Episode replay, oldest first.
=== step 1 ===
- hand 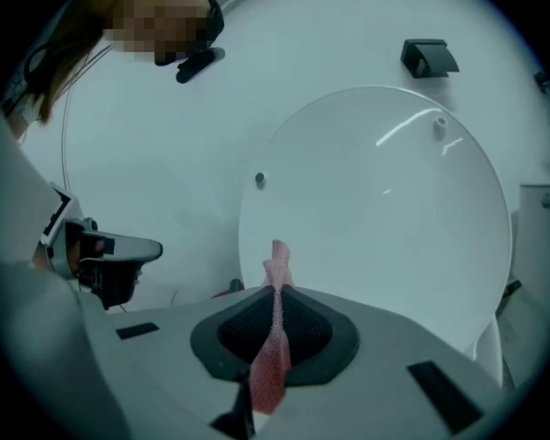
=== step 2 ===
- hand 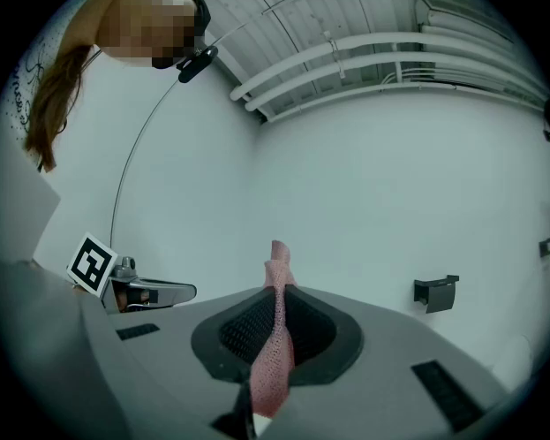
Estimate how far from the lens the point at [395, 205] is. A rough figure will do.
0.52 m

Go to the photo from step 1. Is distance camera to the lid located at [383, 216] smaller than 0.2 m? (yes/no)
yes

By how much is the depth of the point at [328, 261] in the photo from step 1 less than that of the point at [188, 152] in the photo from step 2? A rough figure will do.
0.51 m

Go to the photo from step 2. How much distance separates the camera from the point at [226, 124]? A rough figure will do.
0.91 m

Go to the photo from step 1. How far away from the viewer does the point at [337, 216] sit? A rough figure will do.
0.15 m

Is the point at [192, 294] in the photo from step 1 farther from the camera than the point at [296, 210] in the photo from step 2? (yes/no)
no

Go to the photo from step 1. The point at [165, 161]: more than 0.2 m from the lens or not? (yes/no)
yes

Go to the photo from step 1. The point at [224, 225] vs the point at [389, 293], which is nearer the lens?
the point at [389, 293]

